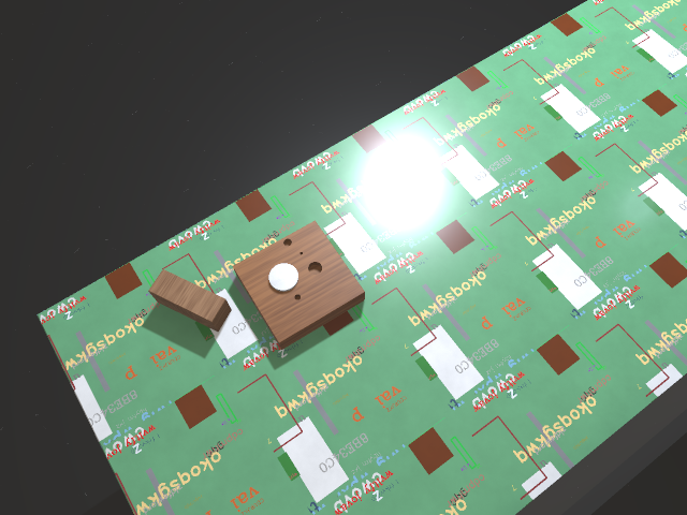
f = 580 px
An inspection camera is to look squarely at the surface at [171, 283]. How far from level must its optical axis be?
Approximately 90°.
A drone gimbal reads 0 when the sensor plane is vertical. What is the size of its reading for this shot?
Approximately 65°.
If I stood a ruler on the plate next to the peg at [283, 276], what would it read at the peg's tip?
Approximately 0.7cm.
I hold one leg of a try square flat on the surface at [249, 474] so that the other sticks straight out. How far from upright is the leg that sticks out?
Approximately 0°.
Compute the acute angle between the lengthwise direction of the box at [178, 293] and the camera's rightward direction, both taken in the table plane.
Approximately 26°.
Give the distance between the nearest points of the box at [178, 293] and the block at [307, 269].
Approximately 4.1cm.
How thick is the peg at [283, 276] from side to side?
Approximately 5.4cm.
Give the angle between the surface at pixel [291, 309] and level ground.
Approximately 0°.
